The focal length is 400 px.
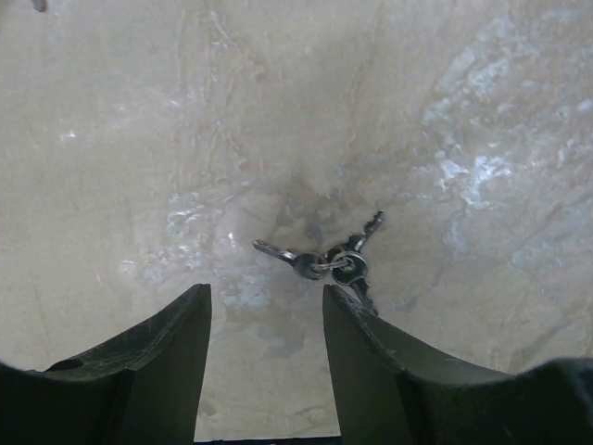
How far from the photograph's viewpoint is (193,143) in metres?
0.16

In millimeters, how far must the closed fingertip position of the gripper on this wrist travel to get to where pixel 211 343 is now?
62

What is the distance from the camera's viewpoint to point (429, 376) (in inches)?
2.69

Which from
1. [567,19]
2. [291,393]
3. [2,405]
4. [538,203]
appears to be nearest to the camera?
[2,405]

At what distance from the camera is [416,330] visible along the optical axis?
176 millimetres

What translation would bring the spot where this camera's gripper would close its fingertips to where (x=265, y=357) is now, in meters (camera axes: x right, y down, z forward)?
(-0.003, 0.036, 0.044)

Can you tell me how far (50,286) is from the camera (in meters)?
0.19

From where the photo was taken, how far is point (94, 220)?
17.6 centimetres

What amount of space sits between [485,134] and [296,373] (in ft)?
0.43

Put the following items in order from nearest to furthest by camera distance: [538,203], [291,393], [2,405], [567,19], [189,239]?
1. [2,405]
2. [567,19]
3. [538,203]
4. [189,239]
5. [291,393]

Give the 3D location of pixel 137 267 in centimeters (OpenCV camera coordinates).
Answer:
(-7.4, 2.1, 18.2)

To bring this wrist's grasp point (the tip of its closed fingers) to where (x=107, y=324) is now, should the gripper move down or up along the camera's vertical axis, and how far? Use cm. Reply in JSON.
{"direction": "down", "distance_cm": 2.3}

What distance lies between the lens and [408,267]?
167 mm

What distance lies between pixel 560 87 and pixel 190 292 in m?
0.14

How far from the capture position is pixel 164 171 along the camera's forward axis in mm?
164

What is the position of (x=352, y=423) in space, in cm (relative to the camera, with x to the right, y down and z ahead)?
(1.3, 4.6, 9.2)

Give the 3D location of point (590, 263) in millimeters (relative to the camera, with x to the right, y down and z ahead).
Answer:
(111, 16, 157)

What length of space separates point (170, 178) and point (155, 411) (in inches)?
4.29

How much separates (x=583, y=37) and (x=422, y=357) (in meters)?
0.12

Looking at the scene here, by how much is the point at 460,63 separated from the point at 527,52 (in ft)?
0.07

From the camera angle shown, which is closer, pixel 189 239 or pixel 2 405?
pixel 2 405

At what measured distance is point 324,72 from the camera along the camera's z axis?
14.4 centimetres

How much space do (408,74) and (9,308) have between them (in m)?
0.22

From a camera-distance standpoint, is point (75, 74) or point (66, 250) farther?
point (66, 250)

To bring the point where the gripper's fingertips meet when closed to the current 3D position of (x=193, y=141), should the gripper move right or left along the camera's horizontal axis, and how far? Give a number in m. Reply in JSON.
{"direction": "left", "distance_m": 0.030}

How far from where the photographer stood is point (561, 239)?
0.15m

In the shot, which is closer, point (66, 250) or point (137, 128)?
point (137, 128)
